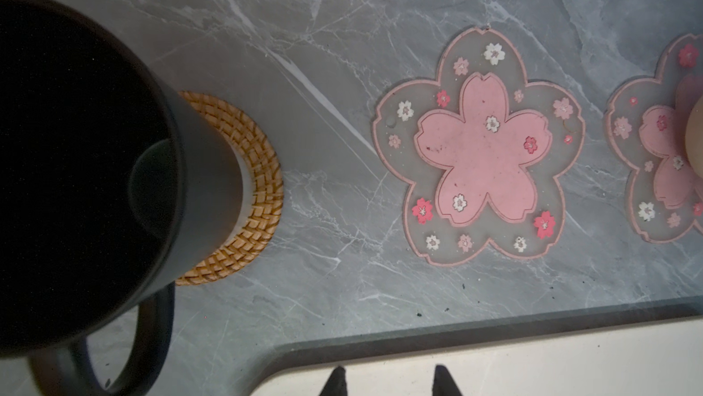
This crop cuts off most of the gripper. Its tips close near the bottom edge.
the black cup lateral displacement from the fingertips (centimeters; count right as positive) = -14.6
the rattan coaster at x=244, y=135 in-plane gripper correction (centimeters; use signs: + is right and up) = -8.6, 4.4
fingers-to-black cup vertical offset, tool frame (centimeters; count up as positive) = 3.0
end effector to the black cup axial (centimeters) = 9.0
